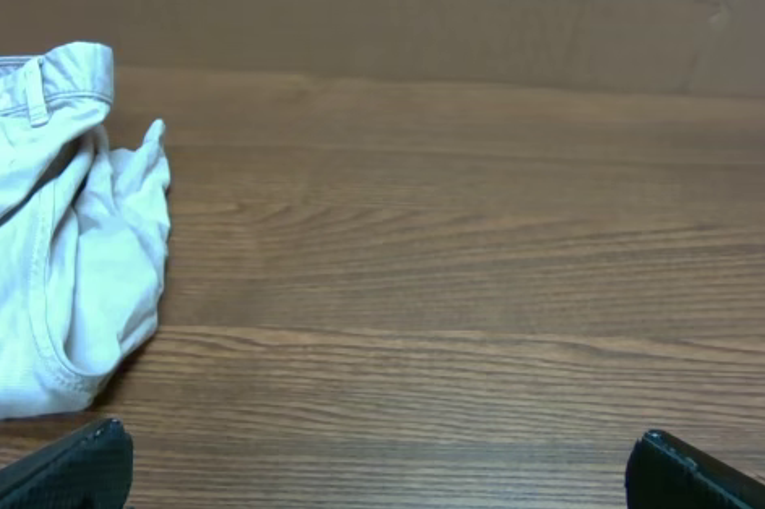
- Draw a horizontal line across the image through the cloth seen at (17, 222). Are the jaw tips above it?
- No.
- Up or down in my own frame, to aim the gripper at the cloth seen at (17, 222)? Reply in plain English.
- For pointing at the cloth seen at (17, 222), the required vertical shift in the gripper's frame is down.
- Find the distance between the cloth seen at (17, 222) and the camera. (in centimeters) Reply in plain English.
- The distance between the camera and the cloth comes out to 28.5 cm.
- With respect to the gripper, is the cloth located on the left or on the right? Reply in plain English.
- Relative to the end effector, the cloth falls on the left.
